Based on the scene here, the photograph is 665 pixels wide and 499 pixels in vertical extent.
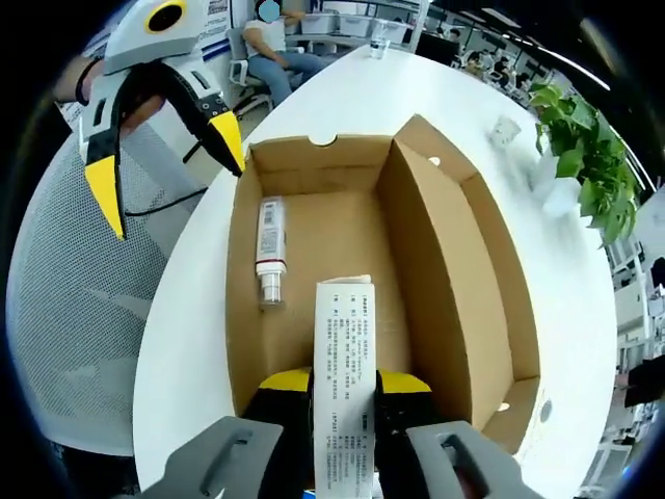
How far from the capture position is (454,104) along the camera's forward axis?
1.553 ft

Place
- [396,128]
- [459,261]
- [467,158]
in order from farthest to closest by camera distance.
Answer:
[396,128] > [467,158] > [459,261]

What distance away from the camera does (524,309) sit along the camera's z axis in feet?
0.646

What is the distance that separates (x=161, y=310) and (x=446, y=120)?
663 mm

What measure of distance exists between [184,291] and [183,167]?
175mm

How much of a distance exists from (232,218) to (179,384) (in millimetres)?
192

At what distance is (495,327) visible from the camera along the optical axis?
180mm

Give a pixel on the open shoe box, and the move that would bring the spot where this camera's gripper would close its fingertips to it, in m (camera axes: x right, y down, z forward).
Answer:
(457,301), offset (0.070, -0.031, 0.012)

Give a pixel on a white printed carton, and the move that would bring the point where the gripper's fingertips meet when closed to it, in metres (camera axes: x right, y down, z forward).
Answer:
(345, 364), offset (-0.010, -0.014, -0.039)

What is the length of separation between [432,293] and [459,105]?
2.234 feet

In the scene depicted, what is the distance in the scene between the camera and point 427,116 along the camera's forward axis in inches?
15.72

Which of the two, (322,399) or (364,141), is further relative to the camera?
(364,141)

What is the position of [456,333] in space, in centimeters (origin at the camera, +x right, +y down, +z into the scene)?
(8.1, 4.7, 13.8)

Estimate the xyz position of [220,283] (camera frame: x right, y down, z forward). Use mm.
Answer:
(-134, 18, 216)

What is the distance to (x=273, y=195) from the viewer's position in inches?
9.97

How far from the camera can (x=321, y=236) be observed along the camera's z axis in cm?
24.5

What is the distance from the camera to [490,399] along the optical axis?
132mm

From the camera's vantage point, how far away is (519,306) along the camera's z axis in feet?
0.667

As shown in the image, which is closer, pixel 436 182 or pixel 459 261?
pixel 459 261
